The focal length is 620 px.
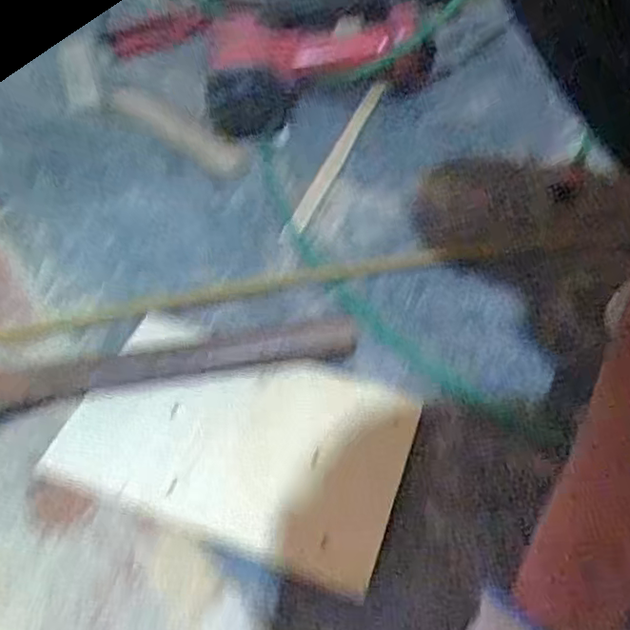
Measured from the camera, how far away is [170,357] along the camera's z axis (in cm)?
51.7

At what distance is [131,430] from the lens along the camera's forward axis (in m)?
0.479

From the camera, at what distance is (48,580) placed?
1.409 feet

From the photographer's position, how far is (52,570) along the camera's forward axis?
43.3 cm

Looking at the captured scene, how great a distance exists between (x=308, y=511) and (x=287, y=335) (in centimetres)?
15.3

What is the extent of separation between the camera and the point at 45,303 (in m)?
0.567

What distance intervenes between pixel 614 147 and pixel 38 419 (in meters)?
0.537

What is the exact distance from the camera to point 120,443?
0.472m

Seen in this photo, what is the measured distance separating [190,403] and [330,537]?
150 millimetres

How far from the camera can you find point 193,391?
1.643ft

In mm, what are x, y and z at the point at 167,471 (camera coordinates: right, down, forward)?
(-109, 116, 458)

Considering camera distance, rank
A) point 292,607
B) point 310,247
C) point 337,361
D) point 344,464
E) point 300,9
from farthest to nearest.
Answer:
point 300,9 → point 310,247 → point 337,361 → point 344,464 → point 292,607

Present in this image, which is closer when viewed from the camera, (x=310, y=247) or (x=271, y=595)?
(x=271, y=595)

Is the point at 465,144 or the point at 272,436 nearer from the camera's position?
the point at 272,436

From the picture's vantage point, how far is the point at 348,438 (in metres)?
0.497

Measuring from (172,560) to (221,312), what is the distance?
218mm

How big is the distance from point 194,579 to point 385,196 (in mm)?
416

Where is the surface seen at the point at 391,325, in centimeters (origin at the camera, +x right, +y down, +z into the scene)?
(6.9, 1.0, 56.1)

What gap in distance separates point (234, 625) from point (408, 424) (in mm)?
198

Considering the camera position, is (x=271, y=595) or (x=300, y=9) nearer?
(x=271, y=595)

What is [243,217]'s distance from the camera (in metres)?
0.649

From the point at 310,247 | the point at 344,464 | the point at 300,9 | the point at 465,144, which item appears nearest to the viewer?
the point at 344,464

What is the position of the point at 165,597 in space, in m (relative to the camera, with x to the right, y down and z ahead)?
(-0.102, 0.192, 0.422)
